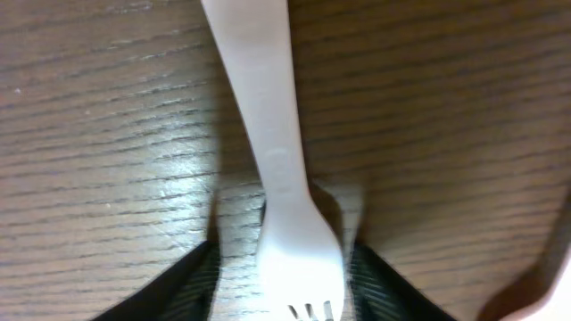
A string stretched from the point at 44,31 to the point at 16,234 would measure 7.1 cm.
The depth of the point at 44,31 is 7.0 cm.
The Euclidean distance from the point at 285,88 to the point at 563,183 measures 8.4 cm.
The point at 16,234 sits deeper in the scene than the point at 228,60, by 3.1 cm.
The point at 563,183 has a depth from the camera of 8.2 cm.
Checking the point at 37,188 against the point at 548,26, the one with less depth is the point at 548,26.
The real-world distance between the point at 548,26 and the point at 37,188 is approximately 14.5 cm.
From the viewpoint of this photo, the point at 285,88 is 6.9 cm away.
